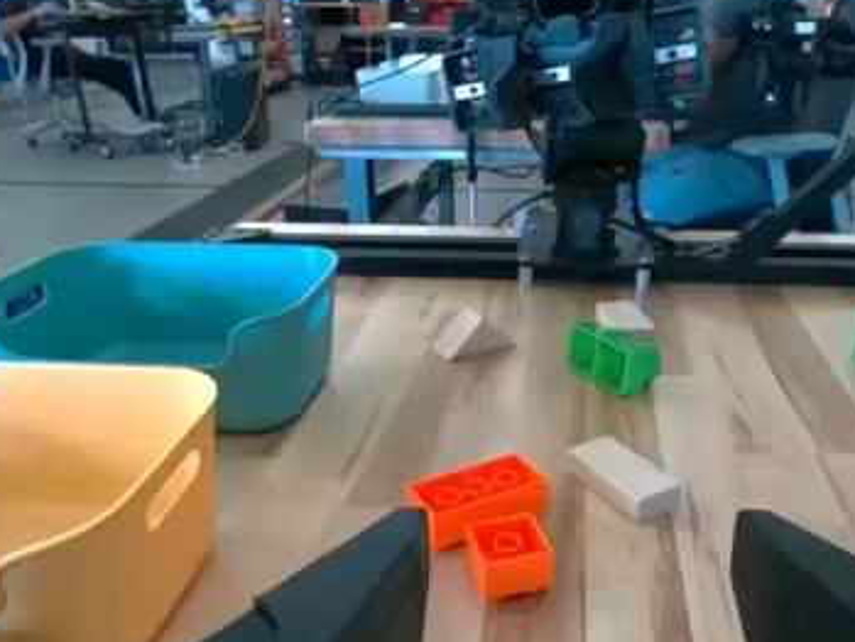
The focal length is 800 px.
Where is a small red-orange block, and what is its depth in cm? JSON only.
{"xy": [508, 547], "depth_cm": 35.8}
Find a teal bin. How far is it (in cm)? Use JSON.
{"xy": [214, 307], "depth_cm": 58.5}
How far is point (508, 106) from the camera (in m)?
0.55
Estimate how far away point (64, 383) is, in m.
0.38
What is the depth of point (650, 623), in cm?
34.0
